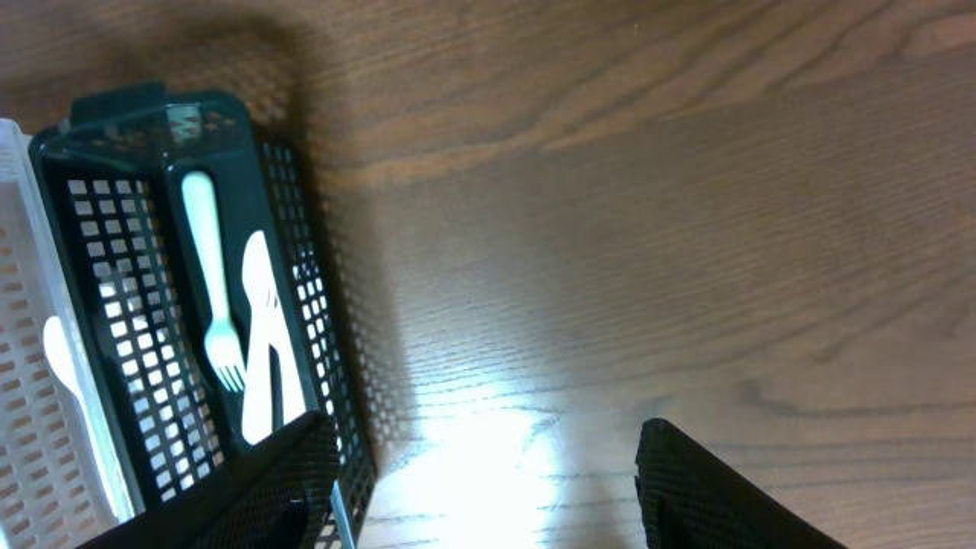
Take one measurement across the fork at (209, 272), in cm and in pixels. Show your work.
Physical span: about 15.6 cm
Opposite edges: (192, 173), (230, 391)
Apparent span = sqrt((230 - 192)^2 + (391 - 173)^2) = 221 px
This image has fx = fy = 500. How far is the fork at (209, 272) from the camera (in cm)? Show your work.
Depth = focal length * physical span / apparent span = 500 * 15.6 / 221 = 35.3 cm
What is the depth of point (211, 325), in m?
0.35
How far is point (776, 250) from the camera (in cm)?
31.9
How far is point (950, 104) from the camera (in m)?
0.30
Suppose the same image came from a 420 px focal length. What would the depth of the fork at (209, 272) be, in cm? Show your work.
Depth = focal length * physical span / apparent span = 420 * 15.6 / 221 = 29.6 cm
